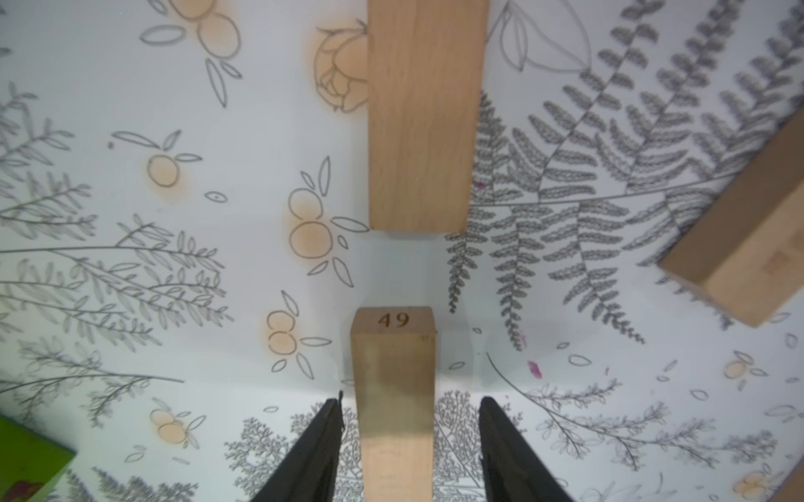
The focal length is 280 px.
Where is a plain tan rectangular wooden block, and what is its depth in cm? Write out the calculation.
Location: (395, 331)
Opposite edges: (356, 404), (434, 404)
Size in the image = 434 - 356 = 78 px
True size ~ 2.4 cm
Depth = focal length * true size / size in the image = 280 * 2.4 / 78 = 8.6 cm
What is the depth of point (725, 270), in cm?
7.5
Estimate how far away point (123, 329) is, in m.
0.095
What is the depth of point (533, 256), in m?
0.089
